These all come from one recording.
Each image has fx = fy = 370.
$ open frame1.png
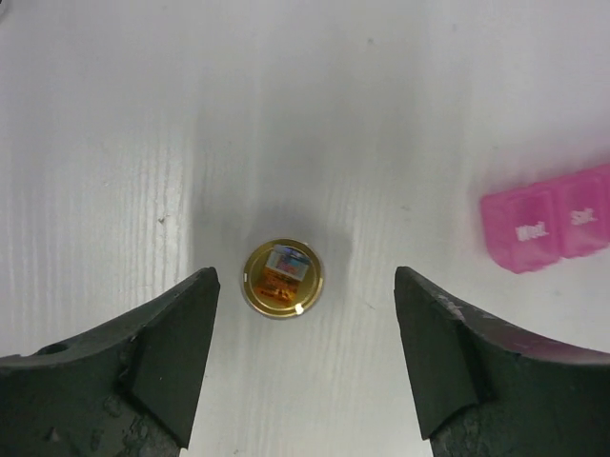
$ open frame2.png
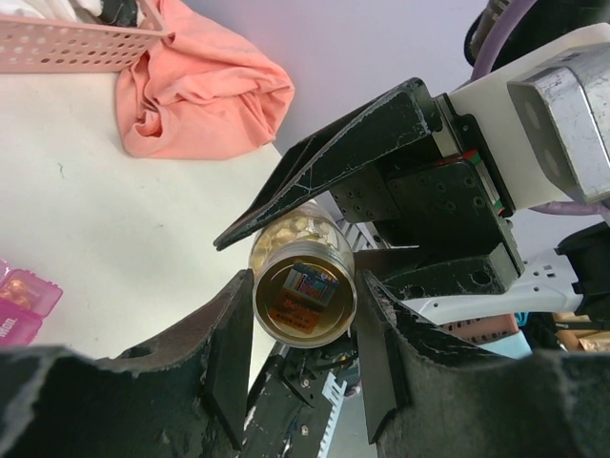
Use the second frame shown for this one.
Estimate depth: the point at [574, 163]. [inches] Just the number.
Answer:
4.2
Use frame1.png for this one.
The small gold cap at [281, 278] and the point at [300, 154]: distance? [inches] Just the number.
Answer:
2.3
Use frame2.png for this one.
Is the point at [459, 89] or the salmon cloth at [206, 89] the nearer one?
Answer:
point at [459, 89]
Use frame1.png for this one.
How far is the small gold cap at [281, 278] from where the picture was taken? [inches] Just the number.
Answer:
6.5
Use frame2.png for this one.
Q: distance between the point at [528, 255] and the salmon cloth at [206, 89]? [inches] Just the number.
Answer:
25.6
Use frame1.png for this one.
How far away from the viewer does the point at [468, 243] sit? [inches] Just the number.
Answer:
7.6
